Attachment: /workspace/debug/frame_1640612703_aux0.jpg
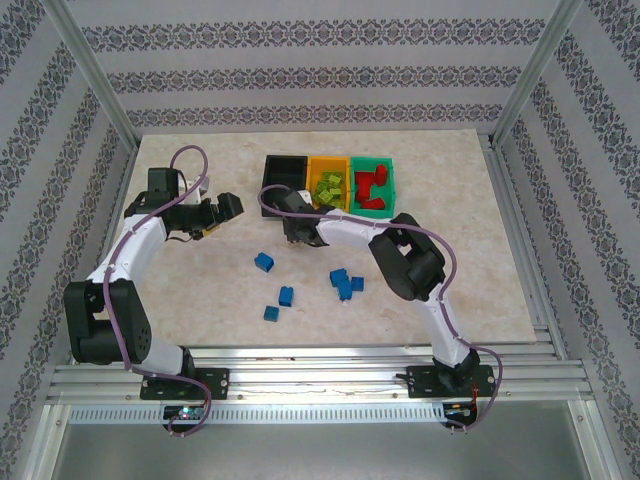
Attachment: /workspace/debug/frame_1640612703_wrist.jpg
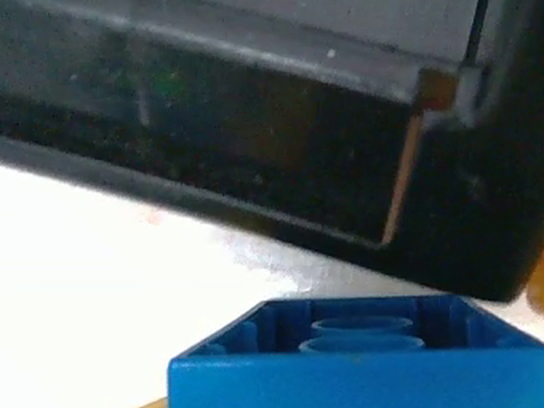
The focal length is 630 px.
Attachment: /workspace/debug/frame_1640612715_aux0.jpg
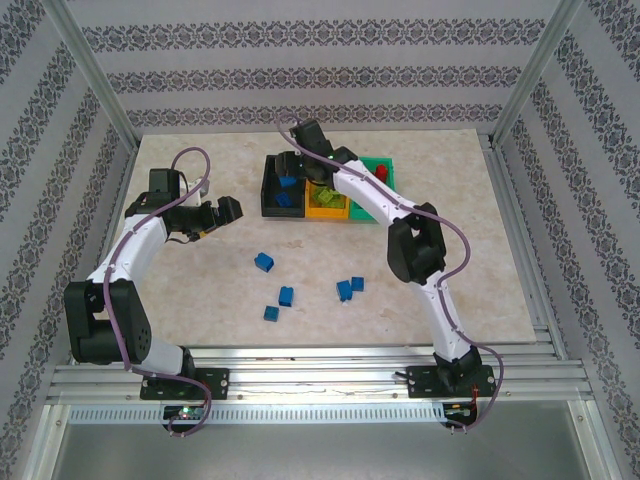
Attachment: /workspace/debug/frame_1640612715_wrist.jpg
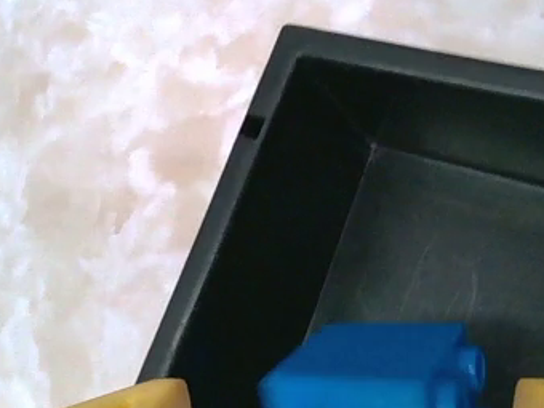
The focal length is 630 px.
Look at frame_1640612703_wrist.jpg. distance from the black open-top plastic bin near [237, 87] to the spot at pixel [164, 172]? 1.5cm
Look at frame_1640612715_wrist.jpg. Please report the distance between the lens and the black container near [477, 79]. 16.1cm
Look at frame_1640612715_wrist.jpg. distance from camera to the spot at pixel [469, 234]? 22.6cm
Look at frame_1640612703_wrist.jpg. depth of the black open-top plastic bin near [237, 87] 6.1cm
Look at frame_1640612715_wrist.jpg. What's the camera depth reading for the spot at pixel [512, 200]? 22.2cm
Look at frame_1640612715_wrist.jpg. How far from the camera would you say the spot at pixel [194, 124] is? 29.9cm
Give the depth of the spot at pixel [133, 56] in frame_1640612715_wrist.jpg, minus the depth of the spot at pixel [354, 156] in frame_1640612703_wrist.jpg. 26.7cm
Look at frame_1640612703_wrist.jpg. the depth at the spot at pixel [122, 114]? 6.9cm
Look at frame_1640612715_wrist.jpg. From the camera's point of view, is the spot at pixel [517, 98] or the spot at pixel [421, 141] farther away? the spot at pixel [421, 141]
